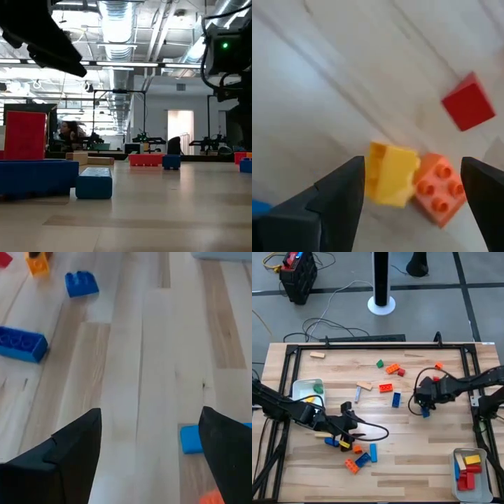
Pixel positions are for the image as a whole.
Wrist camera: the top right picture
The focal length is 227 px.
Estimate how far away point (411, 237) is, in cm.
16.4
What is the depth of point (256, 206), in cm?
11.9
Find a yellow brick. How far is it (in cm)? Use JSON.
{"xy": [390, 173], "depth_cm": 12.2}
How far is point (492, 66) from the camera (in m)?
0.188
